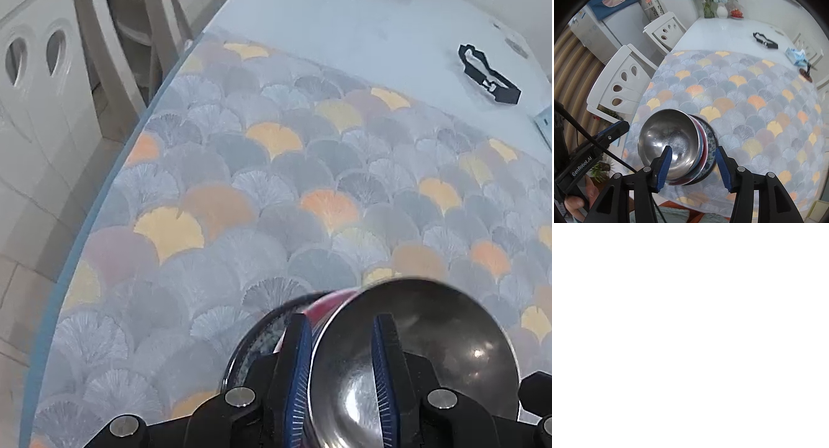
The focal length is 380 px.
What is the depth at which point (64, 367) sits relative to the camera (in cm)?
21.6

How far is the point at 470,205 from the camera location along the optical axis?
0.395m

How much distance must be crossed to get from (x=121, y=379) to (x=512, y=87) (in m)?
0.767

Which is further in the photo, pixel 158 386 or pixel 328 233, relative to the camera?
pixel 328 233

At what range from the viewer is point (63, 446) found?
189 mm

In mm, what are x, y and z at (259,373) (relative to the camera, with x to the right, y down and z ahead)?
(-5, 37, 91)

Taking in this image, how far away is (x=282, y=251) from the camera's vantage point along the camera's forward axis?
1.001ft

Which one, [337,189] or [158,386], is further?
[337,189]

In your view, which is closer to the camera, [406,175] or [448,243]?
[448,243]

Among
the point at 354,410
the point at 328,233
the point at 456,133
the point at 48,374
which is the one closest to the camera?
the point at 354,410

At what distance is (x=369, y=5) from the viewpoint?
0.636 m

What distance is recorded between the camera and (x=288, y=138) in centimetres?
37.0

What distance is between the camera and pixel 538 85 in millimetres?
722

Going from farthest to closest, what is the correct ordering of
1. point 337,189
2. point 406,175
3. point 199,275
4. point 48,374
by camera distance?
point 406,175, point 337,189, point 199,275, point 48,374

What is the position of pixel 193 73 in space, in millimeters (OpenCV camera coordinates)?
(-92, -158, 380)

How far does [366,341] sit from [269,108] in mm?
285

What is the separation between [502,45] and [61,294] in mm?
1030

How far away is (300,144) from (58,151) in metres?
0.270

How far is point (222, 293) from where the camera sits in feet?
0.909

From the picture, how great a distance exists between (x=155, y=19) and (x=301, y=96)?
294 millimetres

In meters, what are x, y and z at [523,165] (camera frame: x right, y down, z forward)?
(0.359, -0.089, 0.470)

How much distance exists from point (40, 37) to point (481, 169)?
1.764 feet

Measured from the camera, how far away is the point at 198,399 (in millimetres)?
233
